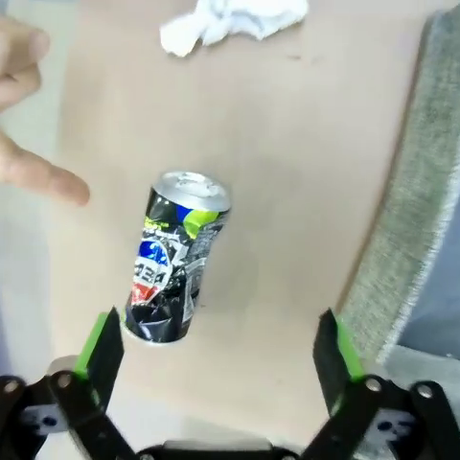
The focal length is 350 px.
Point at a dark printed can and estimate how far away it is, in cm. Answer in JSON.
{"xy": [179, 260], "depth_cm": 21.5}
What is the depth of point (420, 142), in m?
0.17
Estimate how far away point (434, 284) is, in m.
0.21
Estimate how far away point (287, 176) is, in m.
0.22
